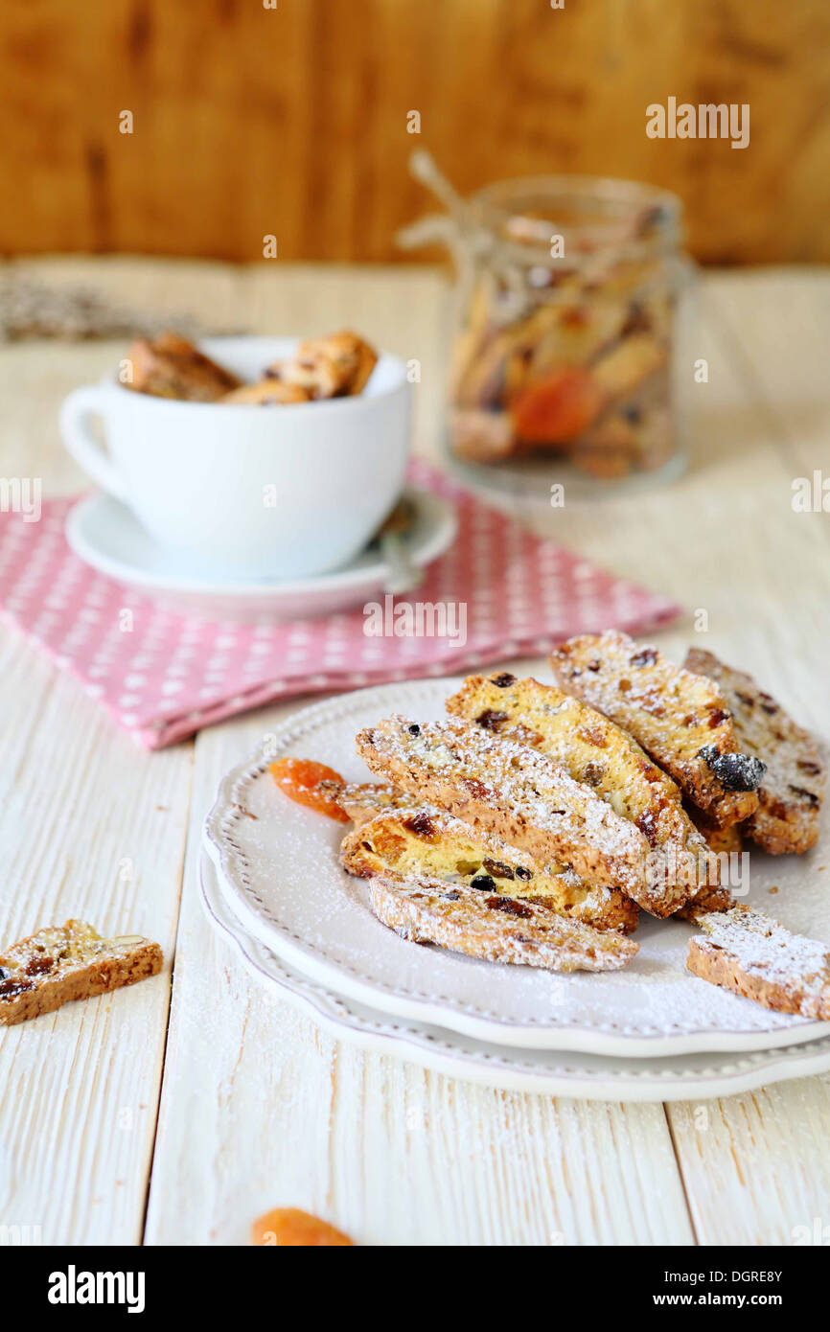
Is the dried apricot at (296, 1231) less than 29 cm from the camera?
Nope
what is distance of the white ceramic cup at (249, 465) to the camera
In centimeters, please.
The white ceramic cup at (249, 465) sits 74.9 cm from the camera.
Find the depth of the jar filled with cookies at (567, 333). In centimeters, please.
The jar filled with cookies at (567, 333) is at a depth of 88.7 cm.
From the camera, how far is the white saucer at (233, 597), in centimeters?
The white saucer at (233, 597) lies at roughly 75.1 cm from the camera.
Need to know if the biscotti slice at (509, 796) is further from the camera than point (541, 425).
Nope
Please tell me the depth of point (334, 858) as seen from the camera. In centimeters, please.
Point (334, 858) is at a depth of 59.5 cm.
